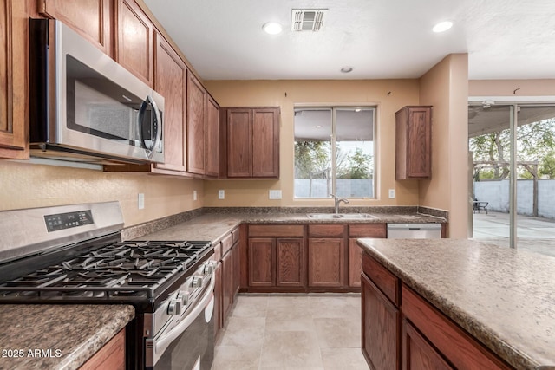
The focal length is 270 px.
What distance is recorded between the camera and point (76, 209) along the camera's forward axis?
1.44 metres

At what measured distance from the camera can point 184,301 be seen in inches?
45.4

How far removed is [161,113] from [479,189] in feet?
12.3

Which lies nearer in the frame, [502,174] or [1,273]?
[1,273]

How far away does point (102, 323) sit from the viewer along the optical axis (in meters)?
0.75

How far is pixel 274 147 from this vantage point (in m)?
3.41

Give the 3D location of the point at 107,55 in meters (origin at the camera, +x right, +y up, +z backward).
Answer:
(-0.78, 0.59, -1.23)

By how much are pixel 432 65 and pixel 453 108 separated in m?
0.68

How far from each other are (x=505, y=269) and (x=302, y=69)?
9.43 ft

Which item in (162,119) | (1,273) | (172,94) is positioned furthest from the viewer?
(172,94)

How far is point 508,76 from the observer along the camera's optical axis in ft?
11.6

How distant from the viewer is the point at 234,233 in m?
2.72

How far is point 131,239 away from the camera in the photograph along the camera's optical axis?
1923mm

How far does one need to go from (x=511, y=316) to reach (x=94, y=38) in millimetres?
1817

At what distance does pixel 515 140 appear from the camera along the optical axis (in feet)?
11.8

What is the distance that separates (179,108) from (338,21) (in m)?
1.55

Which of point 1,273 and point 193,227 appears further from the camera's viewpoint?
point 193,227

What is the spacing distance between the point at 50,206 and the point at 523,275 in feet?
6.91

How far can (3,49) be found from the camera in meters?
0.80

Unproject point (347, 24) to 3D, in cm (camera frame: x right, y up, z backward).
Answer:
(62, 142, -239)

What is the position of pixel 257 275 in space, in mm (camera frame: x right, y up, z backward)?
(-222, -1026, -3076)

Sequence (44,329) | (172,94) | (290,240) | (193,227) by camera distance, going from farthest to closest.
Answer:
1. (290,240)
2. (193,227)
3. (172,94)
4. (44,329)

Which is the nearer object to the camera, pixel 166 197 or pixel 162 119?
pixel 162 119
